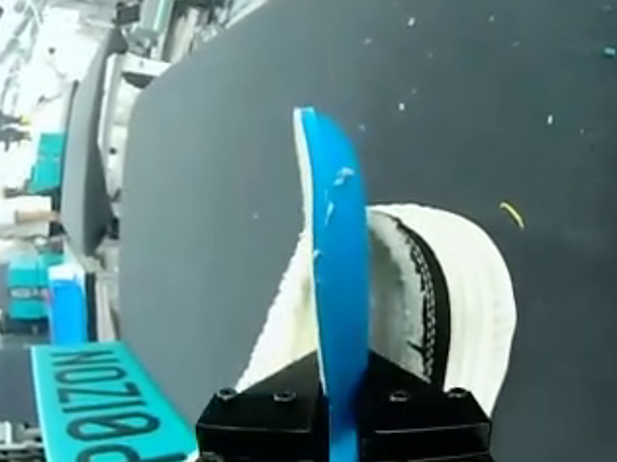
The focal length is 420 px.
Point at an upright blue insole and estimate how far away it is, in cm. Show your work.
Location: (332, 257)
Edge pixels: (315, 302), (370, 297)
Apparent span = √((370 - 315)² + (302 - 297)²) = 55 px
Actual span ≈ 1.3 cm
Depth = focal length · actual span / apparent span = 420 · 1.3 / 55 = 9.9 cm
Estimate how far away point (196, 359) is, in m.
0.34
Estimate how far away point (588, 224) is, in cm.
12.2
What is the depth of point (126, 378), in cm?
44.6
